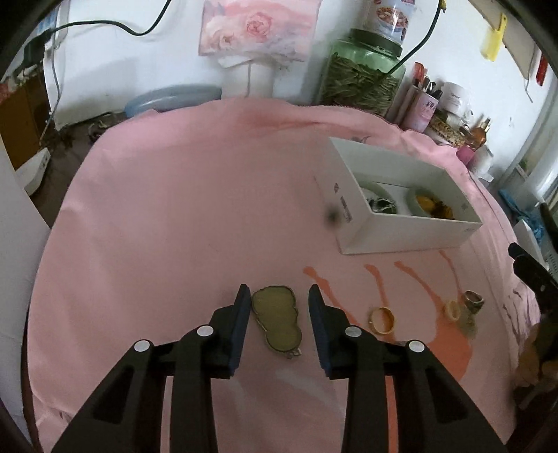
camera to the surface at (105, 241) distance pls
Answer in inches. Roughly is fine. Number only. 5
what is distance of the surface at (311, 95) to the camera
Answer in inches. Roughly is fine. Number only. 13
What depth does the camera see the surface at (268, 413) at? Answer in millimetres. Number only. 88
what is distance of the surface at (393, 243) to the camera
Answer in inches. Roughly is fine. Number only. 6
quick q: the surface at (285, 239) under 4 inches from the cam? No
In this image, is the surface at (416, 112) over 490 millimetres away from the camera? No
